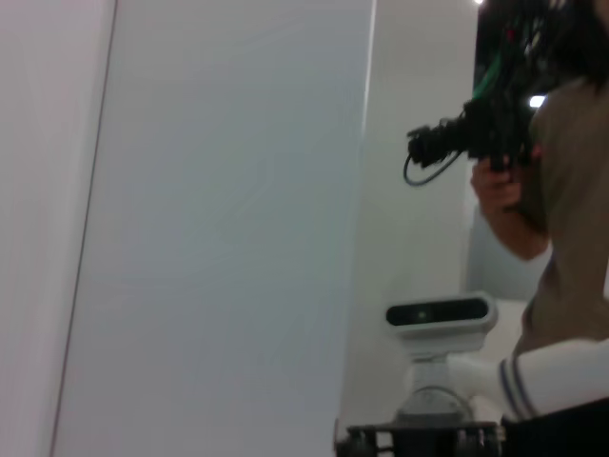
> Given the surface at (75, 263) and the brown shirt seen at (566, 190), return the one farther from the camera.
brown shirt seen at (566, 190)
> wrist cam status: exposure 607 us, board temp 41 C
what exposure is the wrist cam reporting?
607 us
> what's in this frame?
A blurry, tilted view of pale wall panels, with a person holding dark handheld gear and a white robot arm part on the right.
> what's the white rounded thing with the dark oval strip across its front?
It looks like a depth camera on a small mount.
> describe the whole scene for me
Most of the view is plain pale panels, tilted and out of focus. On the right, a person whose face is out of frame is holding up a dark device with a cable looping from it. Below them are a white sensor unit and a white tube-like part with grey bands, with dark hardware along the bottom edge.
